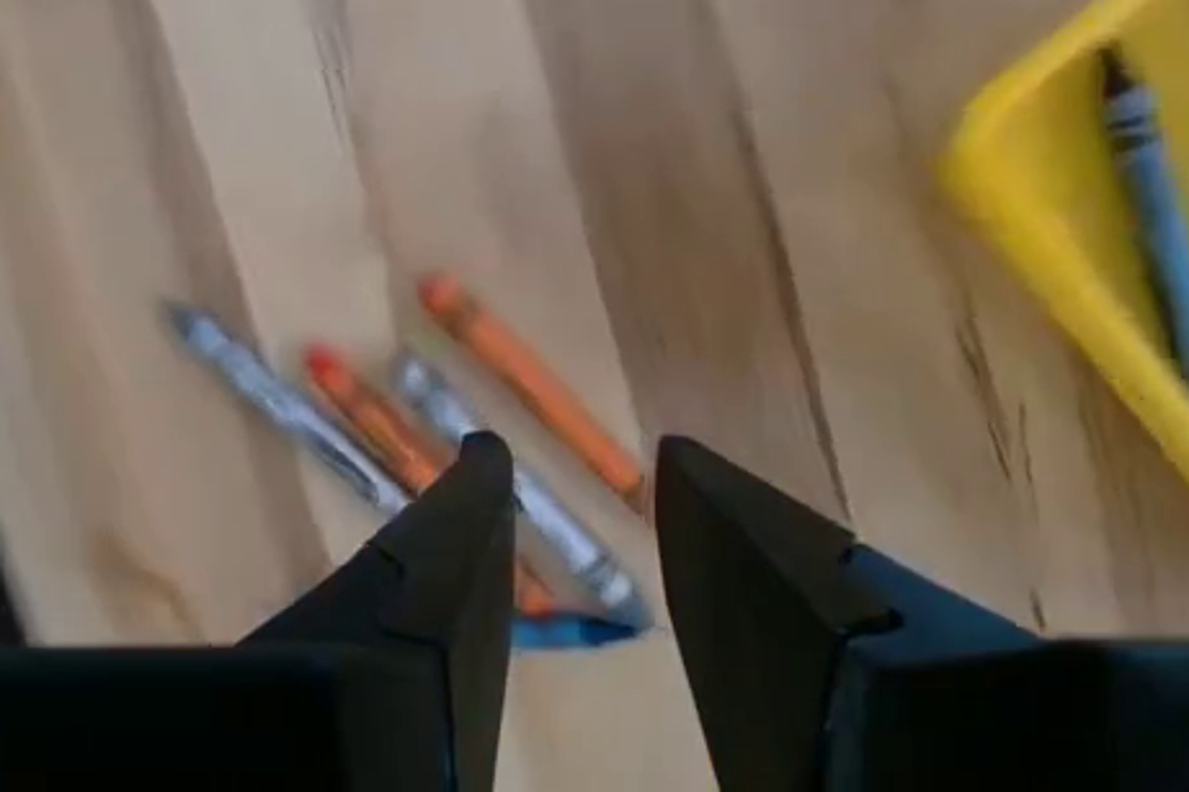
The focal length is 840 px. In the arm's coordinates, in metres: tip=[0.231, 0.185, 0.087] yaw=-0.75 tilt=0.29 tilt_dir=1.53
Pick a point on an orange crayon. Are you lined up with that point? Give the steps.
Orange crayon: at (527, 385)
Spot straight below the gripper: (637, 352)
Offset right in the image ~ -0.025 m
Offset up in the image ~ -0.008 m
Image right, in the arm's axes = (cos(yaw), sin(yaw)) = (cos(-0.75), sin(-0.75)) = (0.732, -0.682)
Image up, in the arm's axes = (-sin(yaw), cos(yaw)) = (0.682, 0.732)
Move = offset right * image right + offset up * image up = -0.025 * (0.732, -0.682) + (-0.008) * (0.682, 0.732) = (-0.024, 0.011) m
Goal = tip + move = (0.231, 0.185) + (-0.024, 0.011) = (0.207, 0.196) m
Length of the move = sqrt((-0.024)**2 + 0.011**2) = 0.026 m
Lined up (within 0.02 m)? 0.026 >= 0.02, so no
